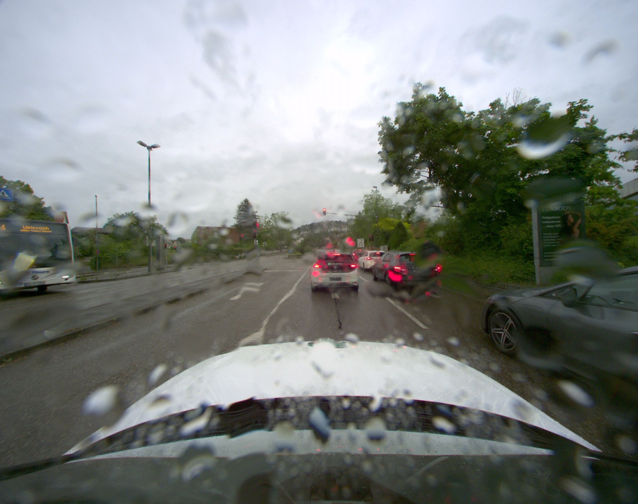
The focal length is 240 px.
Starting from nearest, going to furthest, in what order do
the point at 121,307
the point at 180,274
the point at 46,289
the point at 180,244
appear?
1. the point at 121,307
2. the point at 46,289
3. the point at 180,274
4. the point at 180,244

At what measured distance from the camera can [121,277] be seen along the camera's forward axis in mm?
15060

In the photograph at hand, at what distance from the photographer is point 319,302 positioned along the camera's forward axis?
329 inches

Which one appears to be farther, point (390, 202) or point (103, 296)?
point (390, 202)

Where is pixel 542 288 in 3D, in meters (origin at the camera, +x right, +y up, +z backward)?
(2.81, -0.48, -3.06)

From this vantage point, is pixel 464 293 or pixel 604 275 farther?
pixel 464 293

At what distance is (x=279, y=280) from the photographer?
12137mm

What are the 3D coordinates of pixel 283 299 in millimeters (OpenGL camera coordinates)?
(-1241, -1498, -7469)

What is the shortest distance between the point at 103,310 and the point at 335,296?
621 cm

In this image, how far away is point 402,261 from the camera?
8197 millimetres

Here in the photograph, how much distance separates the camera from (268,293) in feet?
27.7

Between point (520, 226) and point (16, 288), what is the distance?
1947 cm

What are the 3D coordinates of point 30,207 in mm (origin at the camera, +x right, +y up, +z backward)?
(-36639, 5382, -29841)

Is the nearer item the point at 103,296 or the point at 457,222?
the point at 103,296

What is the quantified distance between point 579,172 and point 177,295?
17.2 meters

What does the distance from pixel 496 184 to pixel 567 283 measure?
357 inches

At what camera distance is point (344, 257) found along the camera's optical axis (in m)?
8.50

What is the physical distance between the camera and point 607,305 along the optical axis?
2.25 m

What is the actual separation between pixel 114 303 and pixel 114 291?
4249 mm

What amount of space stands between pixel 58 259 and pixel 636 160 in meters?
18.5

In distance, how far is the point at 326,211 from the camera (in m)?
31.9

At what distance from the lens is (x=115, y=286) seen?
11.5m

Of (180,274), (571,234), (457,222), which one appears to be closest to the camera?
(571,234)
